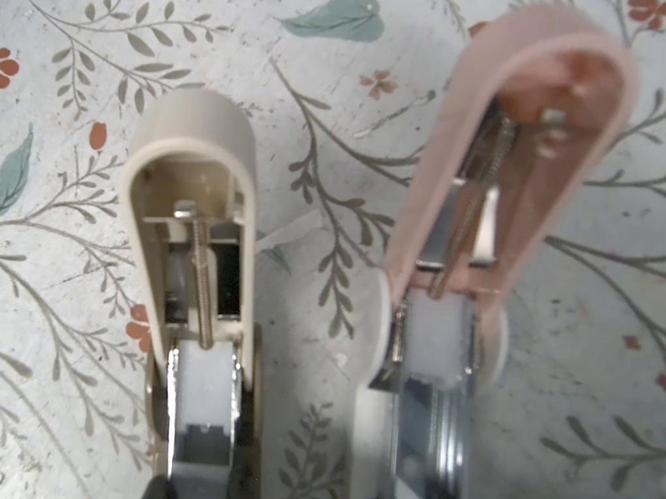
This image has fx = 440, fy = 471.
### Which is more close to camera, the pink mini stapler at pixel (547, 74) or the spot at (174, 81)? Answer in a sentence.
In the comparison between the pink mini stapler at pixel (547, 74) and the spot at (174, 81), the closer to the camera is the pink mini stapler at pixel (547, 74).

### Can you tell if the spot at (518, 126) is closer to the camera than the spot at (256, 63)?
yes

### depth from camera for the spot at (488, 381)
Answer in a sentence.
The distance between the lens and the spot at (488, 381) is 0.111 m.

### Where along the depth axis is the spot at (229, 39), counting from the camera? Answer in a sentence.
In camera coordinates, the spot at (229, 39) has a depth of 0.147 m.

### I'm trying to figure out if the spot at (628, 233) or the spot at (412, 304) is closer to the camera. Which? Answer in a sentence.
Of the spot at (628, 233) and the spot at (412, 304), nearest the camera position is the spot at (412, 304).

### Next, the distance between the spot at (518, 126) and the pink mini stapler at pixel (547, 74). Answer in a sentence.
A straight line from the spot at (518, 126) to the pink mini stapler at pixel (547, 74) would be 0.009 m long.

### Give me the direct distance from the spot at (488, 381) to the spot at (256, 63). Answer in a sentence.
The estimated distance from the spot at (256, 63) to the spot at (488, 381) is 0.110 m.

